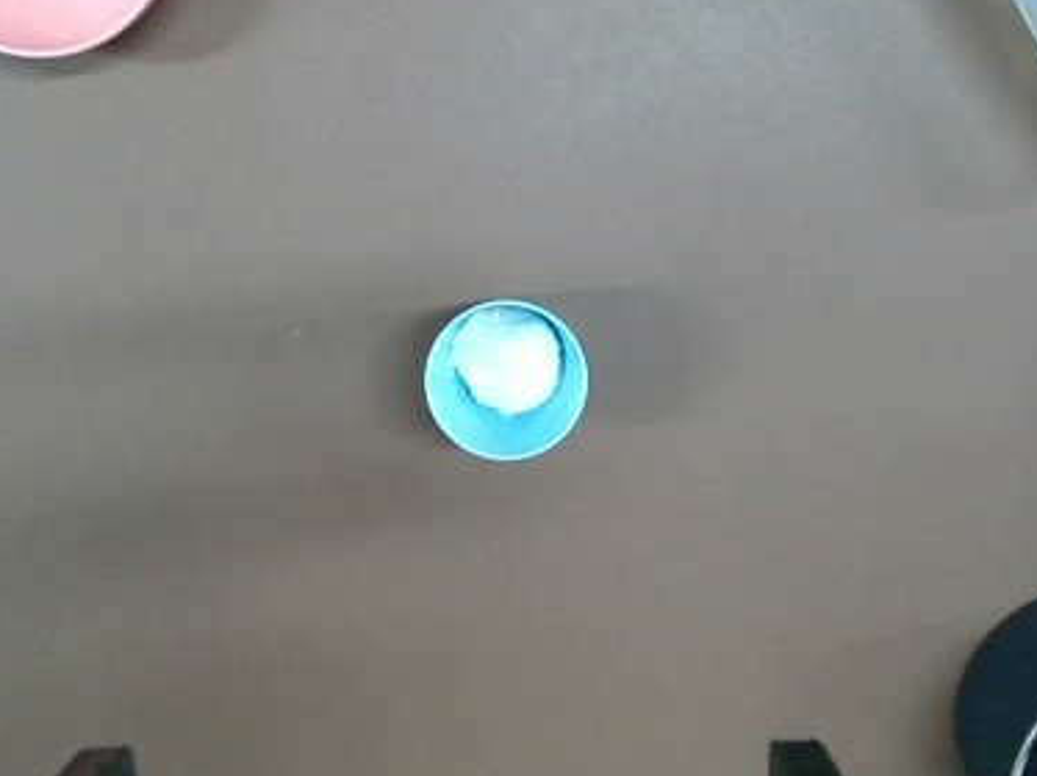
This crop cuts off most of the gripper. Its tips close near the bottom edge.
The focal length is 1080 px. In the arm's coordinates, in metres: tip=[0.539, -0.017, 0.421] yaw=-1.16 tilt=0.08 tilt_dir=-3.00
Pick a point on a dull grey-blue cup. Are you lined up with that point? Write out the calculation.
Dull grey-blue cup: at (503, 383)
Spot straight below the gripper: (517, 328)
Gap right in the image ~ -0.008 m
Gap up in the image ~ -0.028 m
Image right, in the arm's axes = (cos(yaw), sin(yaw)) = (cos(-1.16), sin(-1.16)) = (0.399, -0.917)
Image up, in the arm's axes = (-sin(yaw), cos(yaw)) = (0.917, 0.399)
Move = gap right * image right + gap up * image up = -0.008 * (0.399, -0.917) + (-0.028) * (0.917, 0.399) = (-0.029, -0.004) m
Target = tip + move = (0.539, -0.017) + (-0.029, -0.004) = (0.510, -0.021) m
Length of the move = sqrt((-0.029)**2 + (-0.004)**2) = 0.029 m
Lined up (within 0.02 m)? 0.029 >= 0.02, so no
